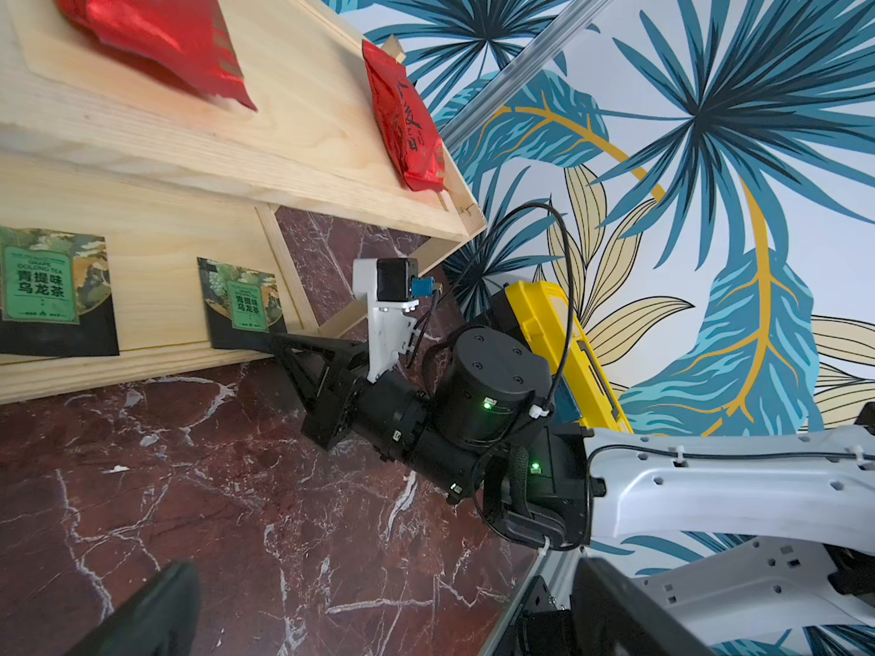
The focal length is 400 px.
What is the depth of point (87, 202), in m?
0.31
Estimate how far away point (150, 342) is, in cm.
29.9
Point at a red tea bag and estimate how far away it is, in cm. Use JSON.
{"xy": [412, 138], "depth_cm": 26.6}
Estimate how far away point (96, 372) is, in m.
0.26
